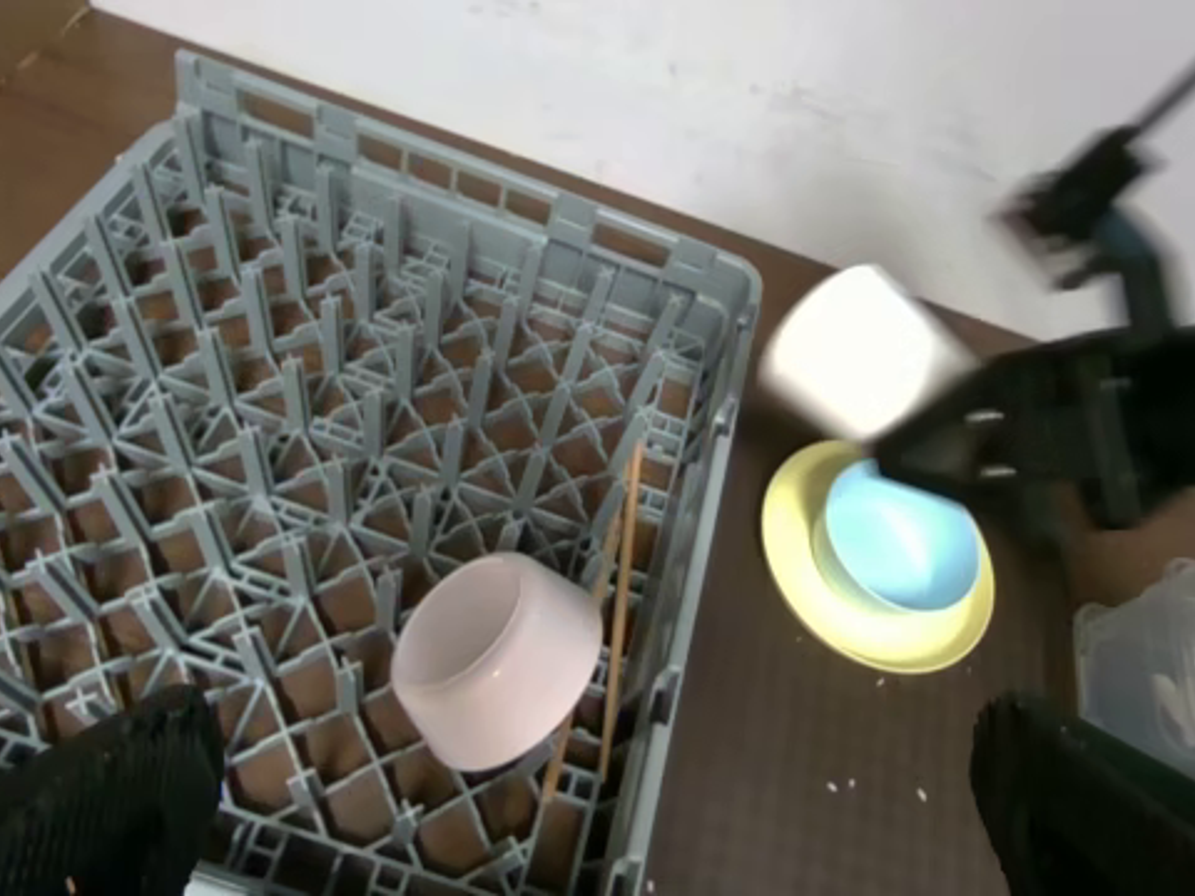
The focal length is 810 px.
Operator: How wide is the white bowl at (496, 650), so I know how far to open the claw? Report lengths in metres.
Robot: The breadth of the white bowl at (496, 650) is about 0.11 meters.
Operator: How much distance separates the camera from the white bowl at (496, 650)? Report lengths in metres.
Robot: In this image, the depth of the white bowl at (496, 650) is roughly 0.40 meters.
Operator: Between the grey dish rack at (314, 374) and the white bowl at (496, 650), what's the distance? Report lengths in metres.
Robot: From the grey dish rack at (314, 374) to the white bowl at (496, 650) it is 0.28 meters.
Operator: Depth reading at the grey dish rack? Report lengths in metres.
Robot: The estimated depth of the grey dish rack from the camera is 0.58 meters.
